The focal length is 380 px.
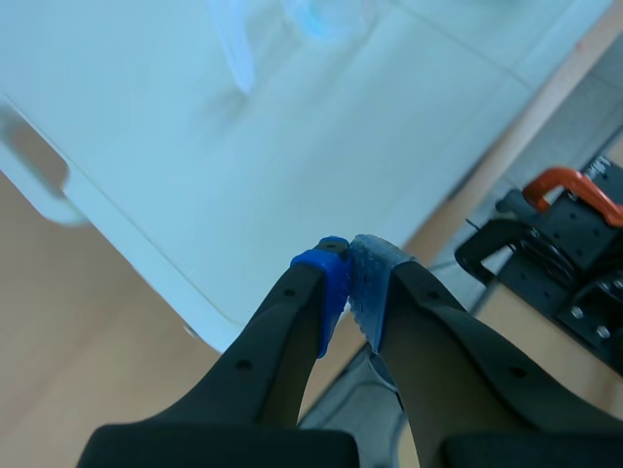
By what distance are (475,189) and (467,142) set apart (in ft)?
0.781

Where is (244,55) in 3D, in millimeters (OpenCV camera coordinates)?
(-48, -127, 260)

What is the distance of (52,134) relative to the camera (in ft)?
0.995

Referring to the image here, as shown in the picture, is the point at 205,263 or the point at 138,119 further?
the point at 138,119

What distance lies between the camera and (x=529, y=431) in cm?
5.7

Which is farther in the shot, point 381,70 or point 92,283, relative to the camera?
point 92,283

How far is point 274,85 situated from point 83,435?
0.489 meters

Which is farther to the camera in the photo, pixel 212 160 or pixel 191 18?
pixel 191 18

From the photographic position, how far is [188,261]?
10.44 inches

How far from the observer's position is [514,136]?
18.82 inches

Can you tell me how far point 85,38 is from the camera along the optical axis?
319mm

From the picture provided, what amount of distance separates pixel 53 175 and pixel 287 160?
189 millimetres

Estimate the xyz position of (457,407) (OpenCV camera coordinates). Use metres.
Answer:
(0.028, 0.032, 0.074)

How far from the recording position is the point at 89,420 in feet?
1.584

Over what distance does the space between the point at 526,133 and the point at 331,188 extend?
1.140 ft

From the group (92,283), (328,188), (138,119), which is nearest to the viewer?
(328,188)

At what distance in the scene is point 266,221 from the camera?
264mm

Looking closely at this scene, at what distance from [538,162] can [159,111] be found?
1.230 meters

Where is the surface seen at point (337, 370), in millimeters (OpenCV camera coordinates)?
(27, 154, 455)

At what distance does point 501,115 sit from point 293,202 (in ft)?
0.498

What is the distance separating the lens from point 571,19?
0.851ft

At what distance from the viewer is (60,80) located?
1.027ft

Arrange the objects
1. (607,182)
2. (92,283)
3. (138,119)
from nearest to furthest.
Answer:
(138,119) < (607,182) < (92,283)
